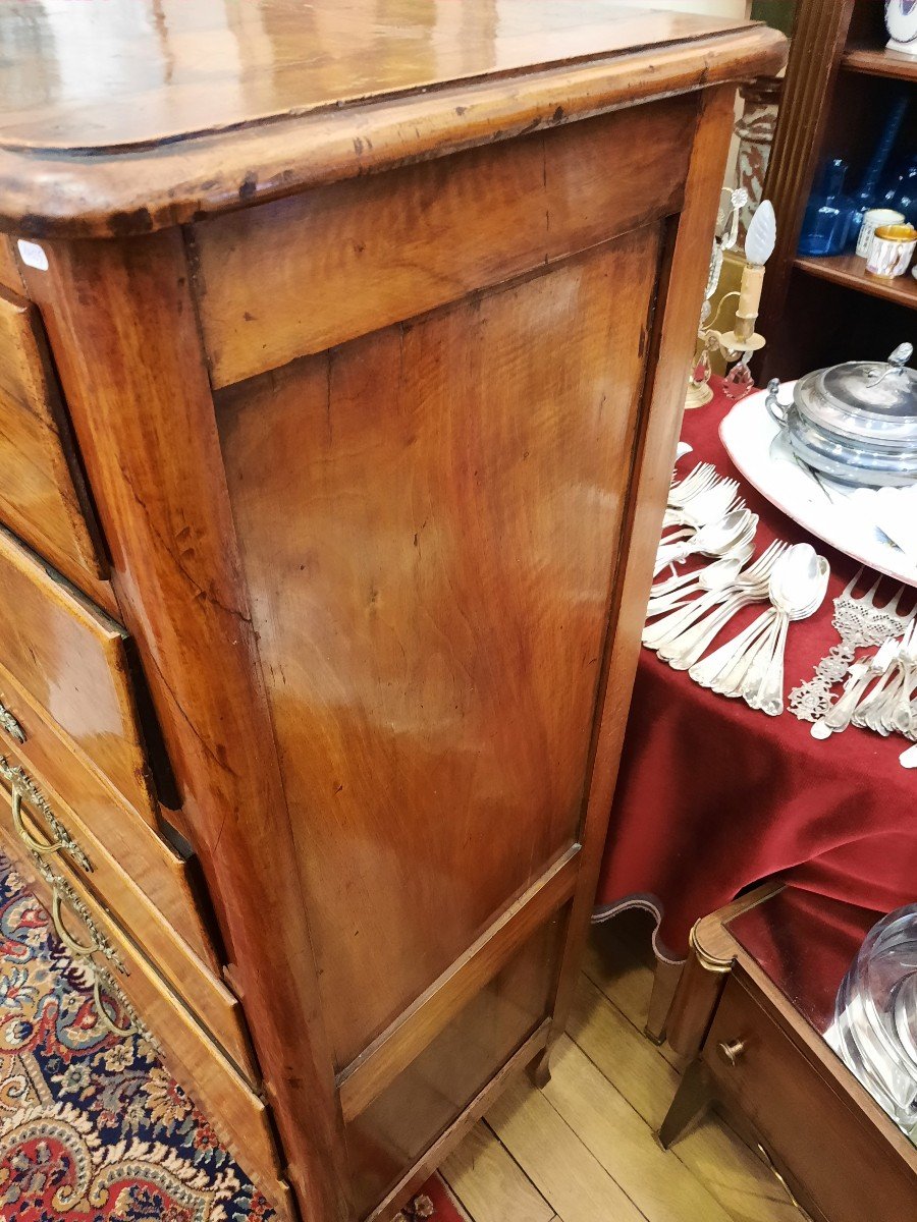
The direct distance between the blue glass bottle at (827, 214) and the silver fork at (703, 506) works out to 0.93m.
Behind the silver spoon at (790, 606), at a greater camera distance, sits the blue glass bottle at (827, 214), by 0.76m.
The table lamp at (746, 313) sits 1.65m from the camera.
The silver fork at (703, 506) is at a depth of 1.39m.
